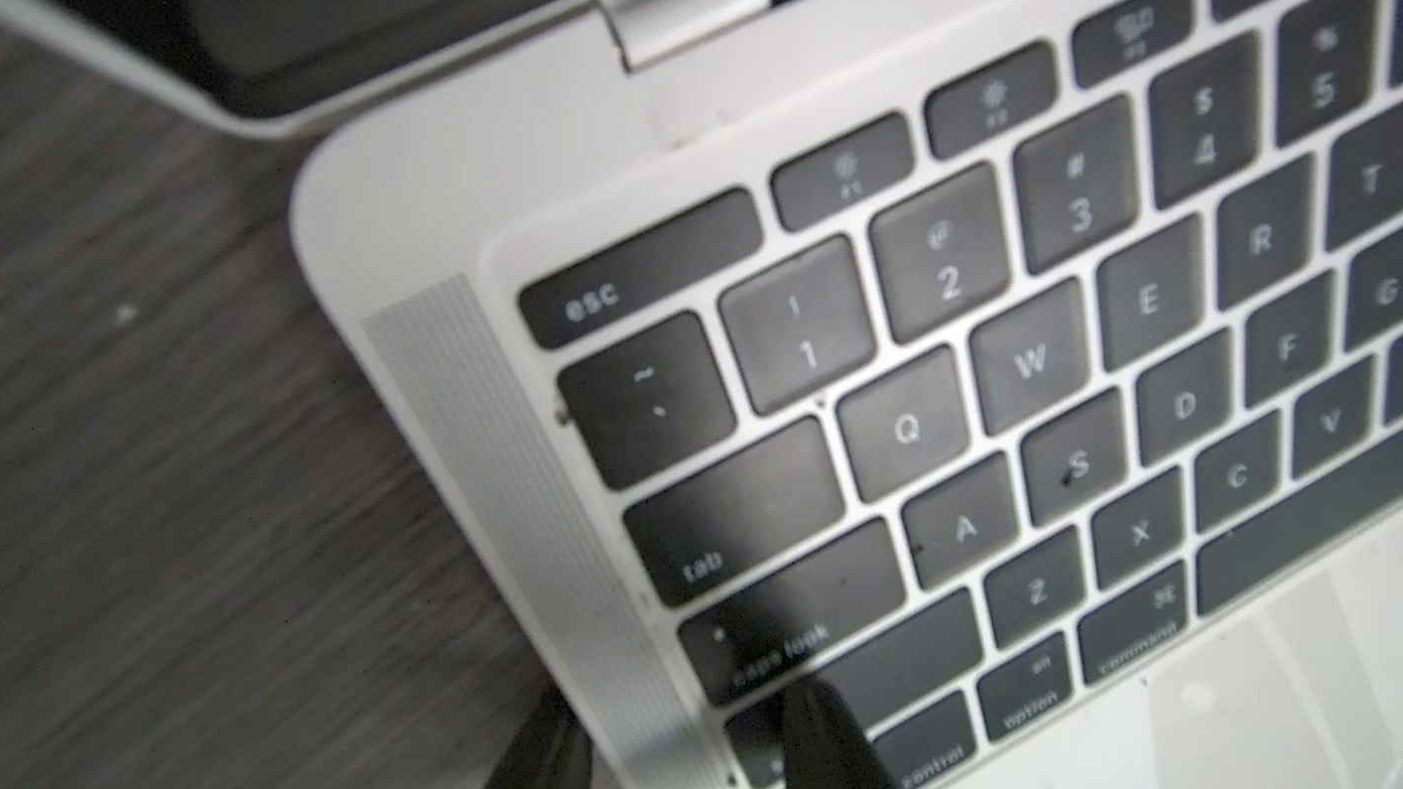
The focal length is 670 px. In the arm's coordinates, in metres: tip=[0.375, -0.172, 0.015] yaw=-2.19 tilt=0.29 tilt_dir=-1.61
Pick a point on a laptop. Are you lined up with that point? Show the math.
Laptop: pixel (951, 218)
Where the gripper would land: (673, 723)
Offset right in the image ≈ 0.032 m
Offset up in the image ≈ 0.067 m
Image right, in the arm's axes = (cos(yaw), sin(yaw)) = (cos(-2.19), sin(-2.19)) = (-0.580, -0.814)
Image up, in the arm's axes = (-sin(yaw), cos(yaw)) = (0.814, -0.580)
Move = offset right · image right + offset up · image up = 0.032 · (-0.580, -0.814) + 0.067 · (0.814, -0.580) = (0.036, -0.065) m
Target = tip + move = (0.375, -0.172) + (0.036, -0.065) = (0.411, -0.237) m
Distance to move = √(0.036² + (-0.065)²) = 0.074 m
Lined up (within 0.02 m)? 0.074 ≥ 0.02, so no
